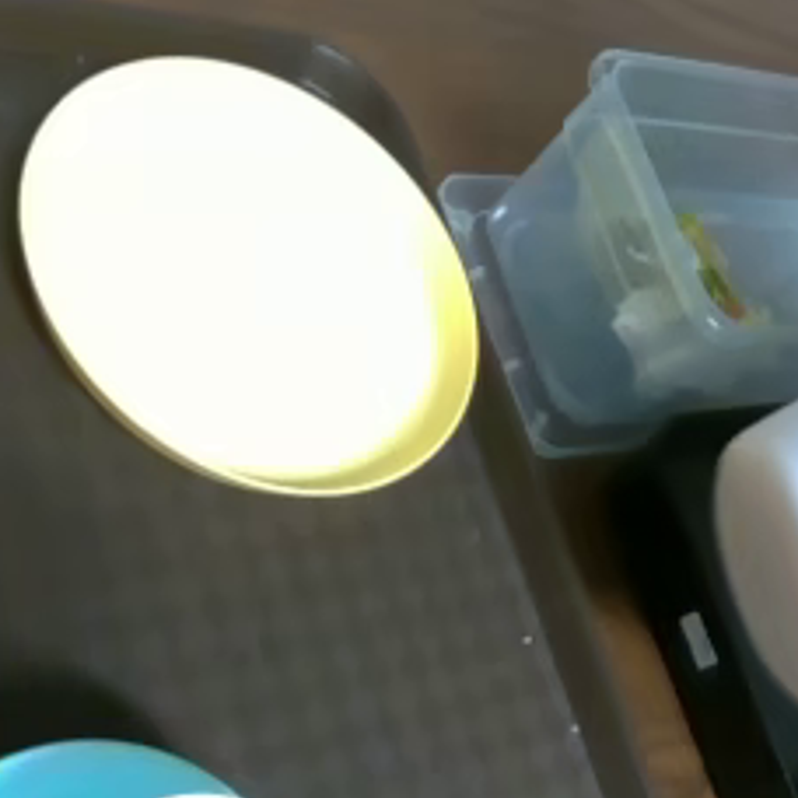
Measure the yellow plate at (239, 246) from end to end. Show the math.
Real size ≈ 18.5 cm
Edges: (65, 98), (426, 460)
Size in the image = sqrt((426 - 65)^2 + (460 - 98)^2) = 511 px
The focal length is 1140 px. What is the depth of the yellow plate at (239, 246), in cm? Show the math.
Distance from the camera = focal length * real size / size in the image = 1140 * 18.5 / 511 = 41.3 cm
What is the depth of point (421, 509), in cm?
44.0
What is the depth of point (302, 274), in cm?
44.9
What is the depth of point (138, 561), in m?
0.370
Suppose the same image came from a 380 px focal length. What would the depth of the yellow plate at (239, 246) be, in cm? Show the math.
Distance from the camera = focal length * real size / size in the image = 380 * 18.5 / 511 = 13.8 cm
